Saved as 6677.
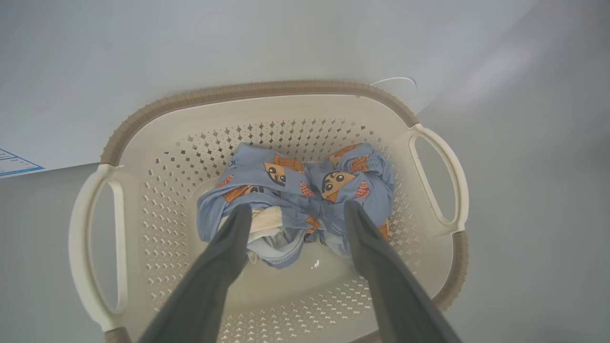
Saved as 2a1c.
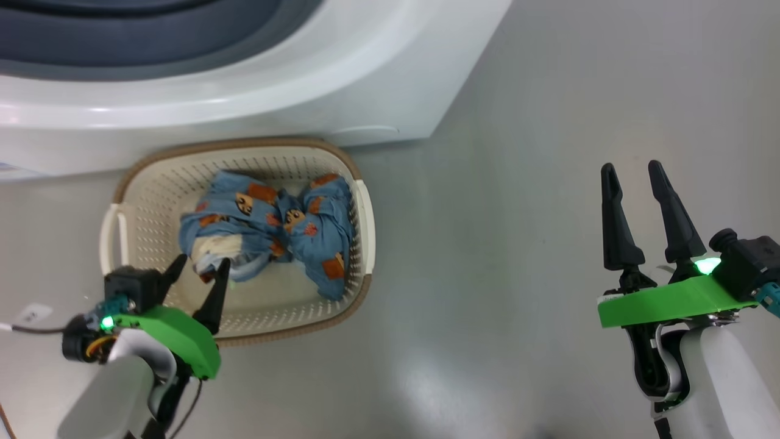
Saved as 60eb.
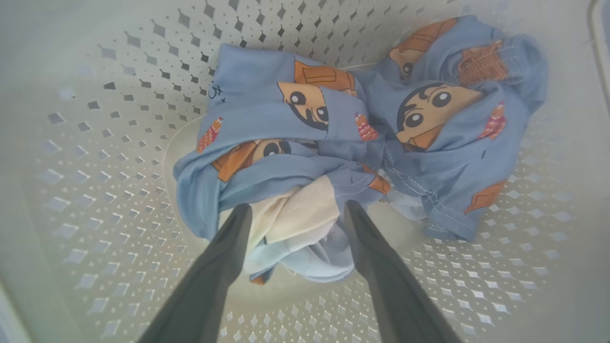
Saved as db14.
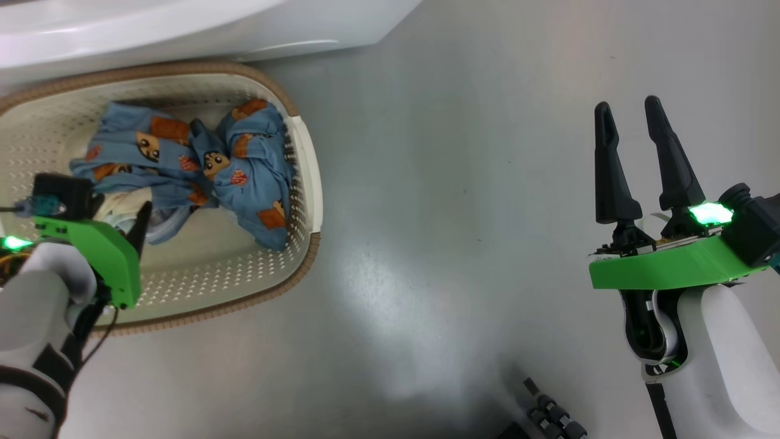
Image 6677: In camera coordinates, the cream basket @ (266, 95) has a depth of 23.0 cm.
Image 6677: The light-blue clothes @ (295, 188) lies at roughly 26.3 cm from the camera.
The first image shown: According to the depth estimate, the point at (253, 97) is 22.6 cm from the camera.
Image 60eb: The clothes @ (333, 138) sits 13.3 cm from the camera.
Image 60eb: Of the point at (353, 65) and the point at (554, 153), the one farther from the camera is the point at (353, 65).
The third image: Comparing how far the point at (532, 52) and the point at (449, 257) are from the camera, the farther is the point at (449, 257).
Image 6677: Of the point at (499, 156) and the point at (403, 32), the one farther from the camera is the point at (499, 156).
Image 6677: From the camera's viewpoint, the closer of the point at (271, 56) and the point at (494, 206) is the point at (271, 56).
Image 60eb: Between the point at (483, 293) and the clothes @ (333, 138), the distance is 14.2 cm.
